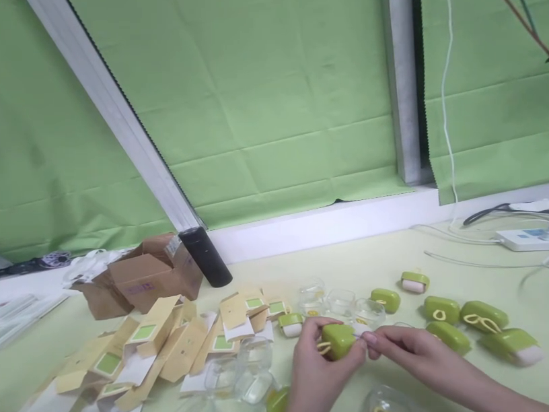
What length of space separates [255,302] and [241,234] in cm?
30.6

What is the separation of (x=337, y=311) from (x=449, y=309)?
6.89 inches

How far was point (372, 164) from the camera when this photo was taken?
2.282 feet

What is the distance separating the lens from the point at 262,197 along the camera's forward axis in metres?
0.72

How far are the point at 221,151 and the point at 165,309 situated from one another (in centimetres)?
53.7

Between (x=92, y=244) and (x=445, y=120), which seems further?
(x=92, y=244)

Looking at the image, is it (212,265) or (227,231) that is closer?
(212,265)

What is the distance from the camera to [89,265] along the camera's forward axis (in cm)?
58.1

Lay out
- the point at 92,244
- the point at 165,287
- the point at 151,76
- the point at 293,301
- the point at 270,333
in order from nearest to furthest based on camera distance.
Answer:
the point at 270,333 → the point at 293,301 → the point at 165,287 → the point at 151,76 → the point at 92,244

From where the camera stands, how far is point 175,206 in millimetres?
682

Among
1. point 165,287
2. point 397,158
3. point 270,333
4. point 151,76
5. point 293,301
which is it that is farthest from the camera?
point 397,158

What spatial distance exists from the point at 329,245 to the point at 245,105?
0.58 metres

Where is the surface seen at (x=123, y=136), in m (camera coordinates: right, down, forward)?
(-0.417, -0.254, 0.602)

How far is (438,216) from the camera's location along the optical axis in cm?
65.1

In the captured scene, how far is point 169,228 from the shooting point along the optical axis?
2.652ft

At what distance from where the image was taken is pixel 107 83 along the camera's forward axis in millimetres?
555

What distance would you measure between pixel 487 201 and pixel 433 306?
0.54 metres

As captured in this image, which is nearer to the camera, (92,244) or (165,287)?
(165,287)

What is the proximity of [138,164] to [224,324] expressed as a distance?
59.9cm

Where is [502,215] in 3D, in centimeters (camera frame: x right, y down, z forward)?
(66.3, 3.9, 63.7)

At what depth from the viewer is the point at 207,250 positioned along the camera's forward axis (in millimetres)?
536

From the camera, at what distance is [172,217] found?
2.292 ft

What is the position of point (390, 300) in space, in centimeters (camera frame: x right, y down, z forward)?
(20.5, 22.3, 37.1)
